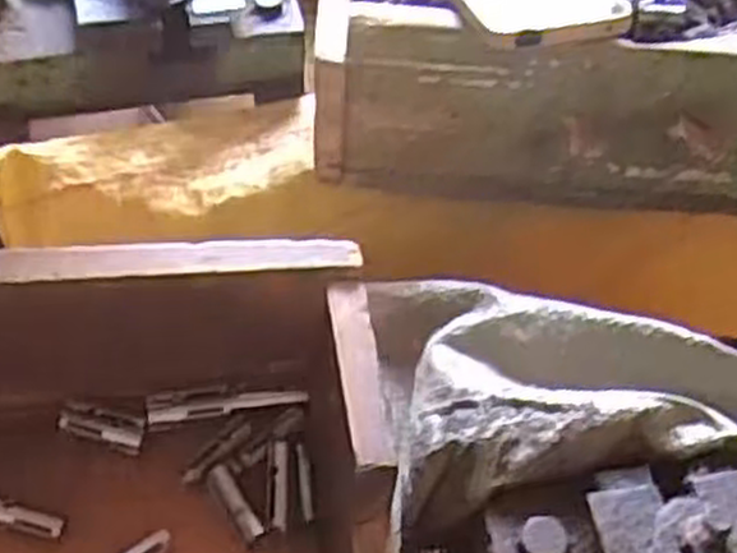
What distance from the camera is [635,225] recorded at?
64.7cm

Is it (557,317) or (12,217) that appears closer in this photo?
(557,317)

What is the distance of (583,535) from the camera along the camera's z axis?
40.8 cm

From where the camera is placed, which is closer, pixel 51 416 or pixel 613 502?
pixel 613 502

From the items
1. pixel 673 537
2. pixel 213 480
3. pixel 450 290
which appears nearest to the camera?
pixel 673 537

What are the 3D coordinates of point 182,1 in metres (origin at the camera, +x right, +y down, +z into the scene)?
(-0.113, -0.167, 0.613)

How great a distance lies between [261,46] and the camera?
2.073ft

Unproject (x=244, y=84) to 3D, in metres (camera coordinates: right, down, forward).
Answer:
(-0.079, -0.123, 0.642)

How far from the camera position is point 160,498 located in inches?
17.16

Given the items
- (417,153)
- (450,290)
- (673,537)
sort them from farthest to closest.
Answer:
(417,153)
(450,290)
(673,537)

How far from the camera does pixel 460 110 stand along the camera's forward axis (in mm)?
542

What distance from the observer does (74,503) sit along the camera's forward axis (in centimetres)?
42.9

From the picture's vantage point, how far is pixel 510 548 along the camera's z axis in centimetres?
40.9

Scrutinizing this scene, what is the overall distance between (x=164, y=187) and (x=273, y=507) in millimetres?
230

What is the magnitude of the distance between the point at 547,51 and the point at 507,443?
0.212 metres

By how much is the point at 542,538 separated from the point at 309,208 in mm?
273

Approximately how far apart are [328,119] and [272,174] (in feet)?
0.217

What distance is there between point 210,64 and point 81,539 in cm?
32.0

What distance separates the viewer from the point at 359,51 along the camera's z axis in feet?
1.705

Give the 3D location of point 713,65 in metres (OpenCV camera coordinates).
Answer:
(0.183, -0.112, 0.518)

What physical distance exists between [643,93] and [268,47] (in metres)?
0.239

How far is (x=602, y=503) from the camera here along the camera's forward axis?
0.402m
